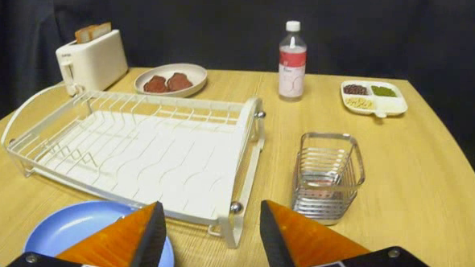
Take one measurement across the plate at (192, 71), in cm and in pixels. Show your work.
Actual span ≈ 19.2 cm
Edge pixels: (135, 80), (205, 80)
Span in pixels = 205 - 135 = 70 px
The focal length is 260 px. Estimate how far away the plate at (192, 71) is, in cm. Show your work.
Distance = focal length × actual span / span in pixels = 260 × 19.2 / 70 = 71.3 cm
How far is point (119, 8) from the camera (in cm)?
86.9
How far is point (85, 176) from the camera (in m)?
0.372
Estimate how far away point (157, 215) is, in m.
0.125
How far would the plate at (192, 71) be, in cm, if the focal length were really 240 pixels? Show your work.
Distance = focal length × actual span / span in pixels = 240 × 19.2 / 70 = 65.8 cm
